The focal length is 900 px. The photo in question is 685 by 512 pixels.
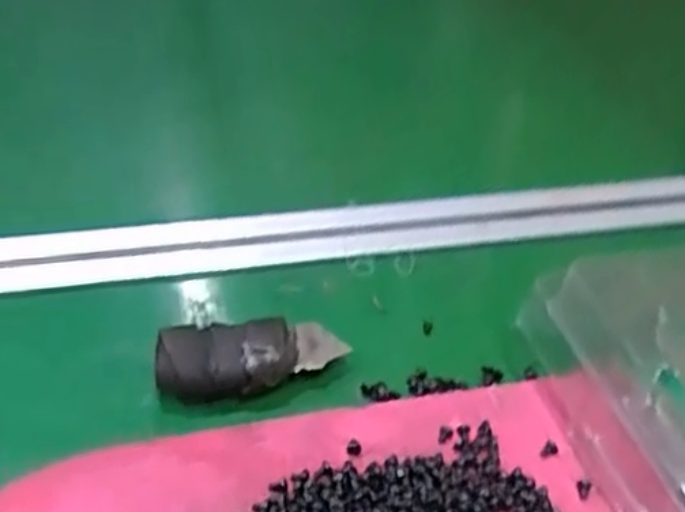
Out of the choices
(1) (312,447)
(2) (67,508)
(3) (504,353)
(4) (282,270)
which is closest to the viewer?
(2) (67,508)

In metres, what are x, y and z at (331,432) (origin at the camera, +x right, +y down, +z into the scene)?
(-0.004, 0.062, 0.315)

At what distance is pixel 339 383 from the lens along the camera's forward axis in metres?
0.347

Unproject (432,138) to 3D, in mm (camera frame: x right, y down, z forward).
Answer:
(148, -194, 1486)

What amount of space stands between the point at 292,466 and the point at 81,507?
0.069m

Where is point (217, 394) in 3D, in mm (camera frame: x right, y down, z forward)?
(-47, 52, 334)

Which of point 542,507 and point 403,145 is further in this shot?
point 403,145

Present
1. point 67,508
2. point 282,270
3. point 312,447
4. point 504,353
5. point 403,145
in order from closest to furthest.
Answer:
point 67,508
point 312,447
point 504,353
point 282,270
point 403,145

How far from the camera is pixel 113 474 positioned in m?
0.294

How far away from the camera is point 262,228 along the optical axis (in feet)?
1.436

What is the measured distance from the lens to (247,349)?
334 millimetres

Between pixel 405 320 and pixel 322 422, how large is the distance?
0.249 feet

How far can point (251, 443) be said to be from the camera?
1.017ft

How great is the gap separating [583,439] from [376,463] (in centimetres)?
7.6

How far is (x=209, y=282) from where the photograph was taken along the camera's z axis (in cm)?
39.8

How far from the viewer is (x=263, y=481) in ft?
0.972

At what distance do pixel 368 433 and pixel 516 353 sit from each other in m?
0.082

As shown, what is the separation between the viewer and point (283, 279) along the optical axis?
396 millimetres

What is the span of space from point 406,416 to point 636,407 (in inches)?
3.21

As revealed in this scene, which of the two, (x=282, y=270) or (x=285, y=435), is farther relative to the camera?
(x=282, y=270)

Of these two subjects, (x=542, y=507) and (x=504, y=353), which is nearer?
(x=542, y=507)

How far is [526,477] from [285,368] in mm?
96

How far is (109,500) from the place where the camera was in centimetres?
28.4
